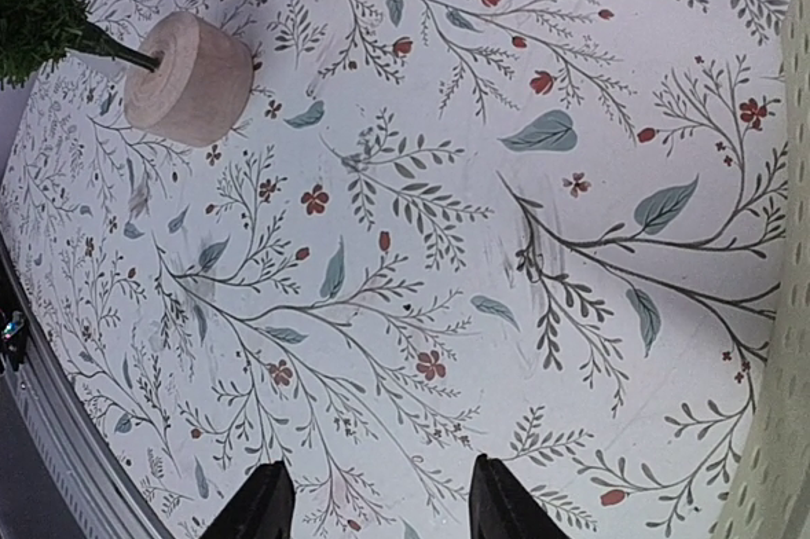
What is the forward (approach-axis) distance from the jaw tips to the tree, in cm?
11.5 cm

Could you tell me the side and height adjustment to line the gripper up with the tree, in cm?
left: 16.3 cm, up: 12.0 cm

